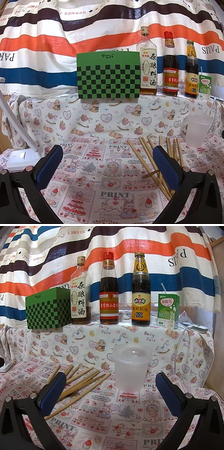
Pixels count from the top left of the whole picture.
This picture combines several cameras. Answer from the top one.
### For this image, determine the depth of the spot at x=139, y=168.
8.4 inches

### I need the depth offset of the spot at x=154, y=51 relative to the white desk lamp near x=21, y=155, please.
3.6 inches

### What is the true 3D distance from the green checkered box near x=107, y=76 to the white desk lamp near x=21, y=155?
13.1 inches

